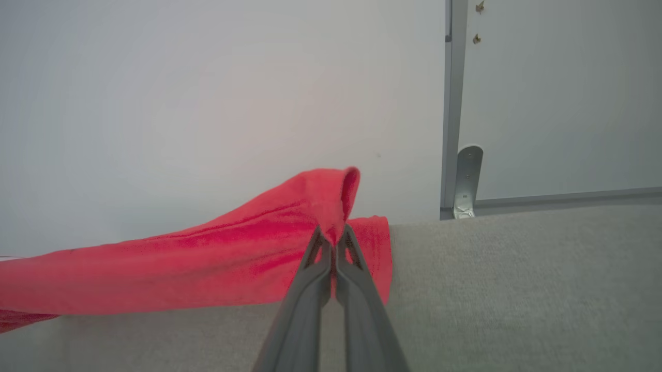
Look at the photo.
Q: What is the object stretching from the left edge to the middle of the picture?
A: A red cloth.
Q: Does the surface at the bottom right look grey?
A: Yes, the surface there looks grey.
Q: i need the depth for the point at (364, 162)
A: 17.1 inches
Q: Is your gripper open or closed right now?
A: It looks closed.
